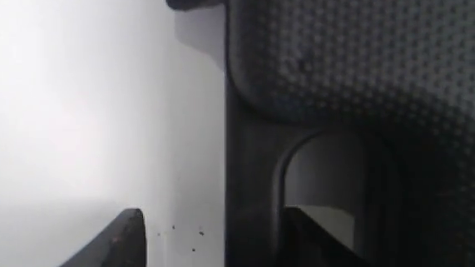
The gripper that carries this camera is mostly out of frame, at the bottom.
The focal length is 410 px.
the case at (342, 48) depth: 73 mm.
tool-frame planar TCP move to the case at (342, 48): 22 mm to the right and 62 mm up.
